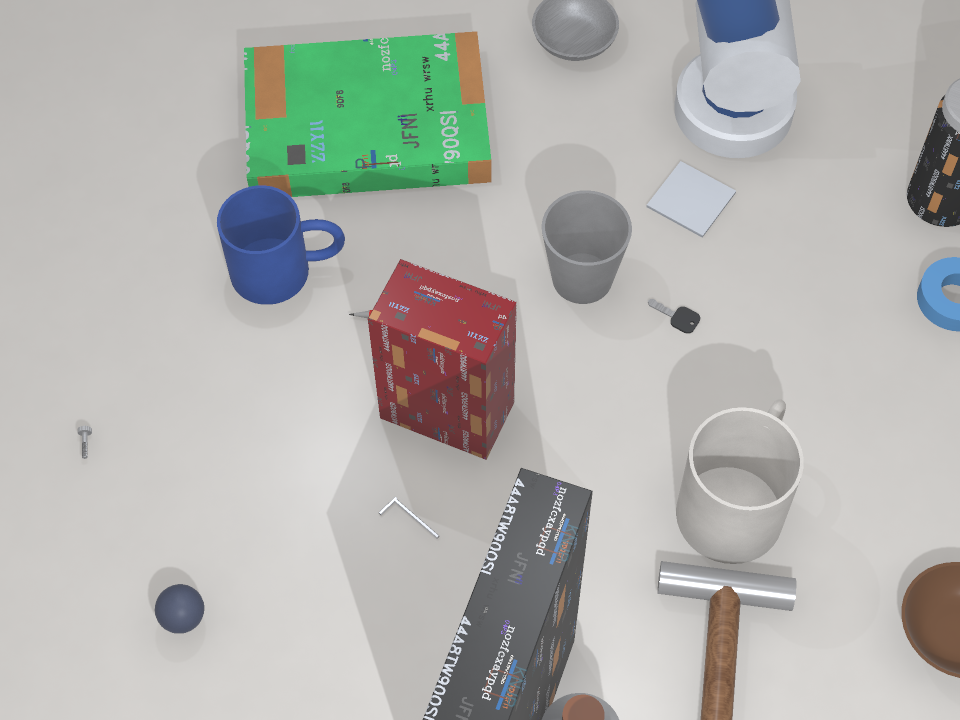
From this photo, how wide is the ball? Around 0.04 m across.
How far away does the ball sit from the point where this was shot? It's 1.35 m away.
